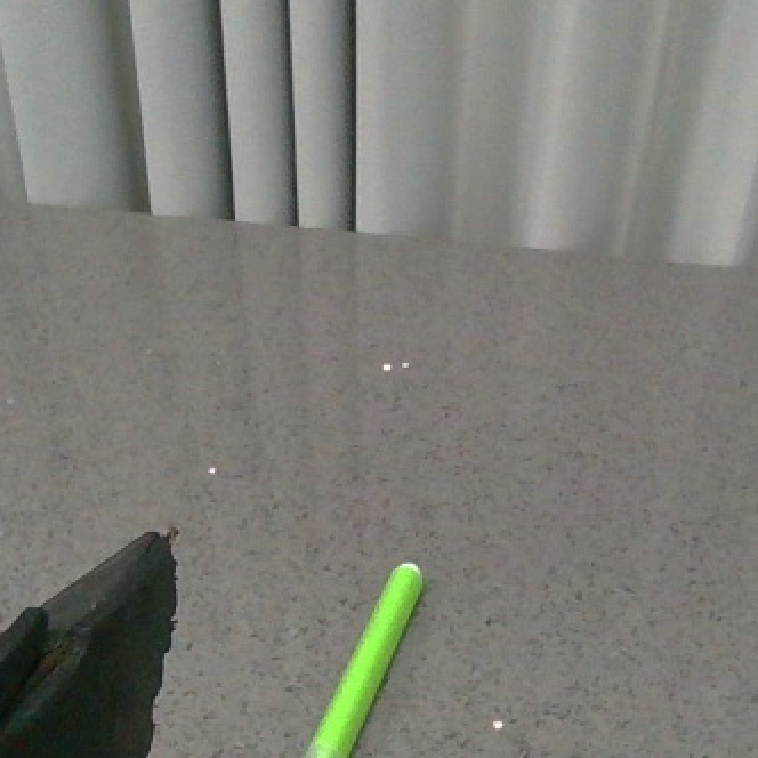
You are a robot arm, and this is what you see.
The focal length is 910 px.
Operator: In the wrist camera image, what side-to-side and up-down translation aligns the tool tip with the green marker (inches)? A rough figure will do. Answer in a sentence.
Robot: Shift it 2 inches left and 8 inches down.
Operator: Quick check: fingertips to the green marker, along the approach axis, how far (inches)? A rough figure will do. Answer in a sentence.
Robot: The green marker is 6 inches ahead.
